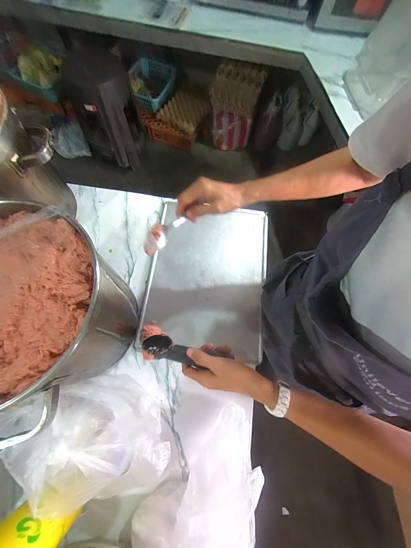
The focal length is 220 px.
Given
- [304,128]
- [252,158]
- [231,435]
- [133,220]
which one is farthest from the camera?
[252,158]

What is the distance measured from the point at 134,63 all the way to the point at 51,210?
1961mm

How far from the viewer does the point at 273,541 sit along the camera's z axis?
39.90 inches

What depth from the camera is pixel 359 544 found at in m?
1.005

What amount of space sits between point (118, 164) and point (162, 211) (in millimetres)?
1115

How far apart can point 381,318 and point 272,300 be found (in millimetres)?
286

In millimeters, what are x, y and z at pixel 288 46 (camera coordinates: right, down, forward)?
(415, -1143, 1081)

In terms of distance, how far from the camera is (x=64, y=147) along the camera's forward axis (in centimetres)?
159.0

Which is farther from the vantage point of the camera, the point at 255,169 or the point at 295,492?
the point at 255,169

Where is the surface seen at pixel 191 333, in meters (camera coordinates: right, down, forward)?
(-0.039, 0.161, 0.579)

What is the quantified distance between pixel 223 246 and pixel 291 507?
1.369 meters

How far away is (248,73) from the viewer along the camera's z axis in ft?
4.315

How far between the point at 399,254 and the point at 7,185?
63.4 centimetres

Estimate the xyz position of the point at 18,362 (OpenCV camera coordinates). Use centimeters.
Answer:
(-22.7, 10.7, 26.2)

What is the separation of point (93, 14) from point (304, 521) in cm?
270.9

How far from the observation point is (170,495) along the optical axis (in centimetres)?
41.2

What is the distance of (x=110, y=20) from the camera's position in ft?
3.710

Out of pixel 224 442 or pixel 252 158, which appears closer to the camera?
pixel 224 442

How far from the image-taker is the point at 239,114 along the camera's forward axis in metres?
1.477

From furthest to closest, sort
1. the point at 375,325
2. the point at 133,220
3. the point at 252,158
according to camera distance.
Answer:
the point at 252,158 → the point at 133,220 → the point at 375,325

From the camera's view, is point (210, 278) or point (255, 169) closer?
point (210, 278)

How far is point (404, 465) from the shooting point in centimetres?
24.3

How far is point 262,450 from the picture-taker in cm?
121.8
